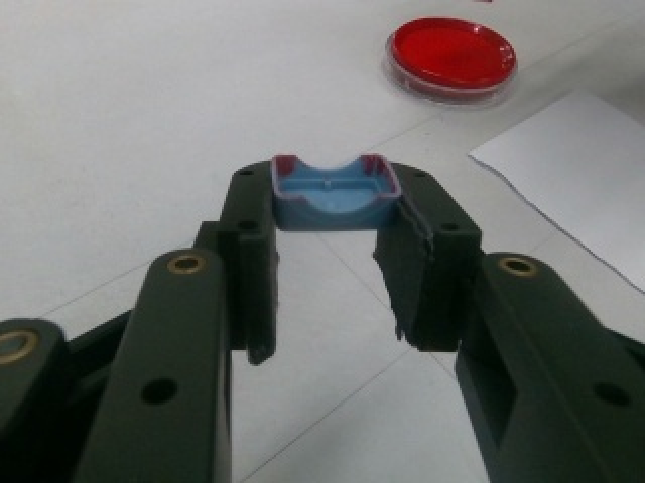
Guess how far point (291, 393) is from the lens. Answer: 15.3 centimeters.
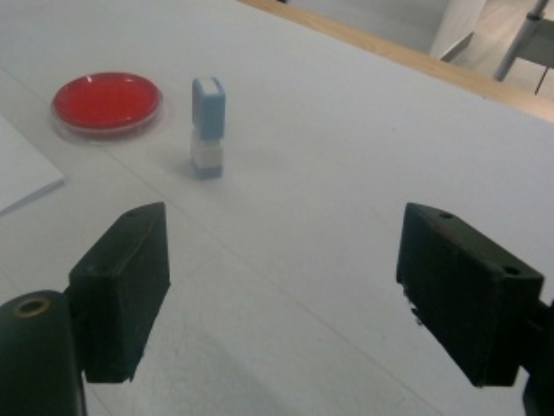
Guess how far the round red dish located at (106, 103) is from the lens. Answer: 27.1 centimeters.
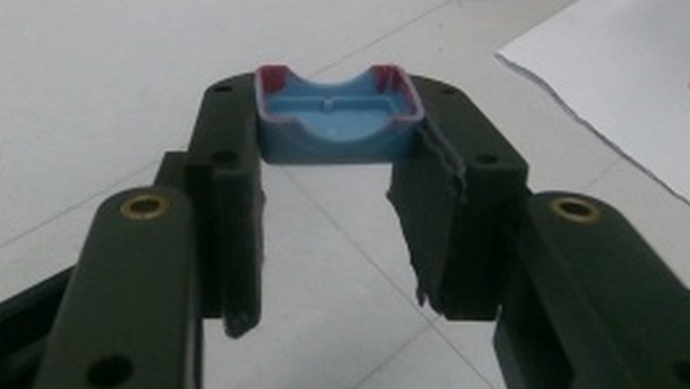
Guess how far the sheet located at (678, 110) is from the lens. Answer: 21.3 centimeters.
